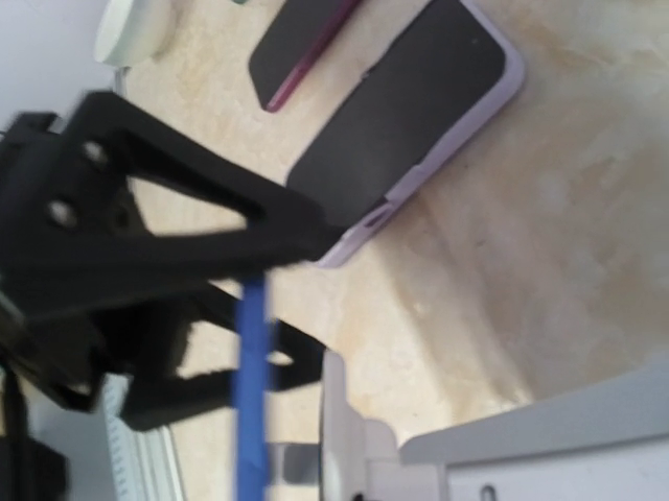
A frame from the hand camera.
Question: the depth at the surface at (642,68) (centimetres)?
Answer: 17.5

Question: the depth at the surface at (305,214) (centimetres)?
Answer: 13.2

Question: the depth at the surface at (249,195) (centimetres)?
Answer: 13.3

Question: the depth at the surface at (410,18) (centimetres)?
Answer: 27.5

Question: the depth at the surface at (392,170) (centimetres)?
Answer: 24.9

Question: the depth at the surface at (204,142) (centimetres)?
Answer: 44.6

